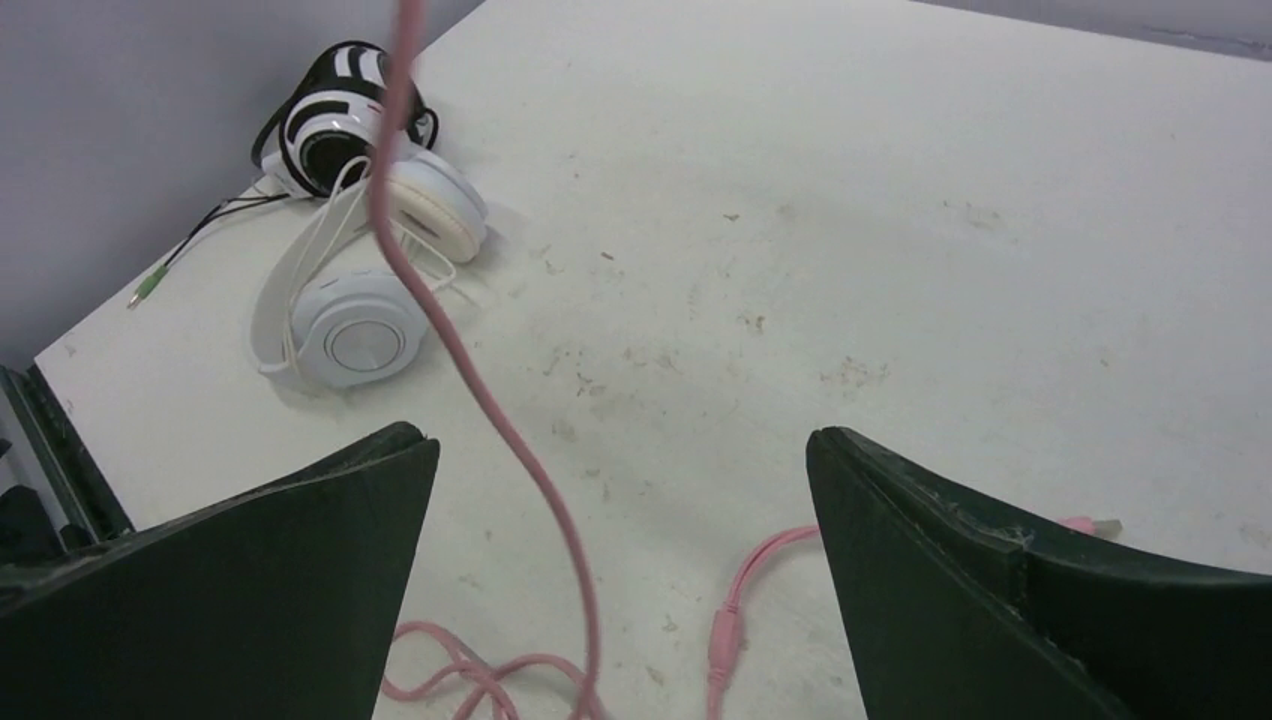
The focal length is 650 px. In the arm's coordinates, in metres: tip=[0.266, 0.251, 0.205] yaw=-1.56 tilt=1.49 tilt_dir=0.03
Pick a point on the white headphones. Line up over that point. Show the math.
White headphones: pixel (338, 333)
Spot straight below the gripper: (726, 636)
Offset right in the picture ≈ -0.220 m
Offset up in the picture ≈ 0.177 m
Picture right, in the arm's axes = (cos(yaw), sin(yaw)) = (cos(-1.56), sin(-1.56)) = (0.011, -1.000)
Picture up, in the arm's axes = (-sin(yaw), cos(yaw)) = (1.000, 0.011)
Move = offset right * picture right + offset up * picture up = -0.220 * (0.011, -1.000) + 0.177 * (1.000, 0.011) = (0.175, 0.222) m
New position = tip + move = (0.266, 0.251) + (0.175, 0.222) = (0.441, 0.473) m
Length of the move = sqrt(0.175^2 + 0.222^2) = 0.283 m
Lined up already (within 0.02 m)? 0.283 >= 0.02, so no
